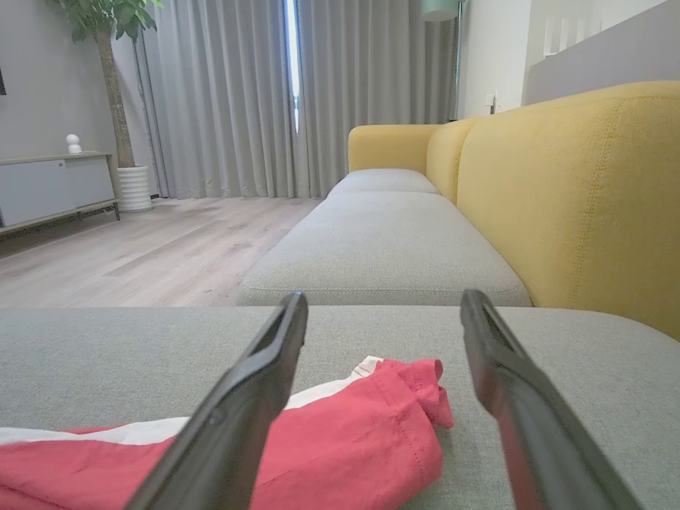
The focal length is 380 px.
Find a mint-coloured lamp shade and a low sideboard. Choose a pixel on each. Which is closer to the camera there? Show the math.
Mint-coloured lamp shade: at (440, 1), depth ≈ 275.6 cm
Low sideboard: at (3, 197), depth ≈ 190.0 cm
Compare the depths: 190.0 < 275.6
Closer: low sideboard
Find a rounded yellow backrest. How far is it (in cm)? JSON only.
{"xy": [616, 197], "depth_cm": 56.5}
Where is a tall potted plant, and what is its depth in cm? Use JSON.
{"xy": [102, 13], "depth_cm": 264.6}
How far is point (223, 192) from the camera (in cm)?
375.0
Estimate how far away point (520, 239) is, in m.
0.809
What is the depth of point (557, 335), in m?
0.432
